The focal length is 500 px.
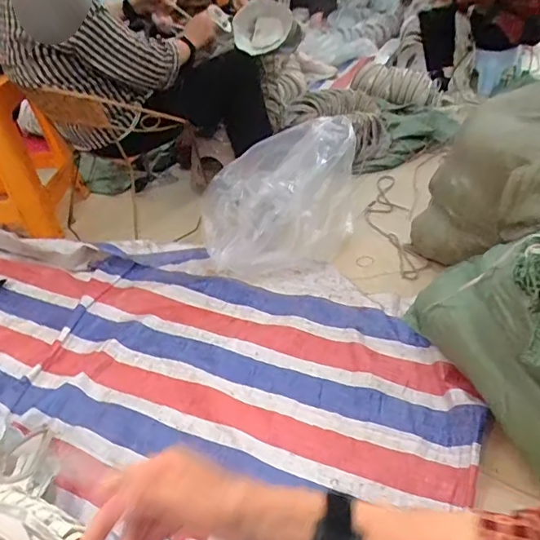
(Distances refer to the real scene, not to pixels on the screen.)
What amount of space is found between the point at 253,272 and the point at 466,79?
1.35 meters

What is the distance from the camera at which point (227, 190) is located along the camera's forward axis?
1378mm

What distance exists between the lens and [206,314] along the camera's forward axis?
1297 mm

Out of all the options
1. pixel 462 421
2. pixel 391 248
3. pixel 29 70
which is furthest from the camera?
pixel 391 248

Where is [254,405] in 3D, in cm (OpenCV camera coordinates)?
(-3.2, 28.4, 105.5)

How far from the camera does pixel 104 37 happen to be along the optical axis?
117.7 centimetres

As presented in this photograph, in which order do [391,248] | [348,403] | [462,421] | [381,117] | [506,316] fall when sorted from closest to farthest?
1. [506,316]
2. [462,421]
3. [348,403]
4. [391,248]
5. [381,117]

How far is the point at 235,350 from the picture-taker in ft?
3.87

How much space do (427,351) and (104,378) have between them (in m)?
0.73

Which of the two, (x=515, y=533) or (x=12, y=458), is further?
(x=12, y=458)

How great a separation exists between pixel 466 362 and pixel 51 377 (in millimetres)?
890

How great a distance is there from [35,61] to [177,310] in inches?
26.90

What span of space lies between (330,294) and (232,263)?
0.28m

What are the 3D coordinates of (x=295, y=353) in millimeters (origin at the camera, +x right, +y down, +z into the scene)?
(59, 193, 1164)

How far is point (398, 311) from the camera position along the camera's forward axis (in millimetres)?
1256

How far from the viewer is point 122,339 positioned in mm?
1237

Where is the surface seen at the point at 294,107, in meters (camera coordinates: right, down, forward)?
(0.086, -0.562, 1.740)

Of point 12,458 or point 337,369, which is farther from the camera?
point 337,369

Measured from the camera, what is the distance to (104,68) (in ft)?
4.02

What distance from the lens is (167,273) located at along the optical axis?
145.1 cm

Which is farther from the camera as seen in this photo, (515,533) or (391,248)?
(391,248)

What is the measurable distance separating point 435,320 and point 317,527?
0.77 m

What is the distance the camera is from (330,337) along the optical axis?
119.7 centimetres
